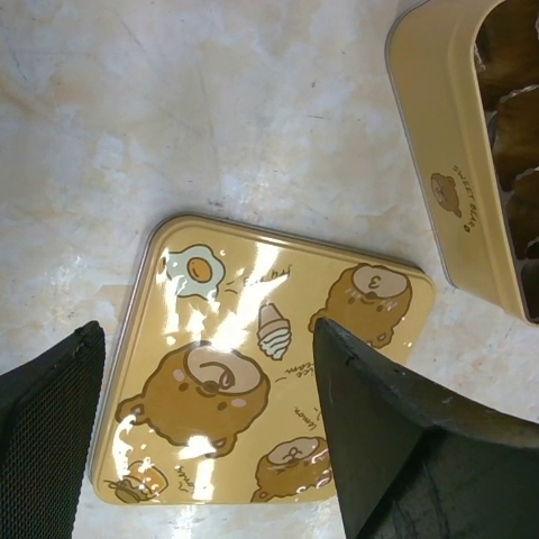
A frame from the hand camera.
In the gripper's forward direction, the gap from the tips to the box at (536, 79) measures 13.5 cm.
For the fingers to line up with the lid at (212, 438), the hand should shift 0.2 cm right.
In camera coordinates, the lid has a depth of 29.5 cm.
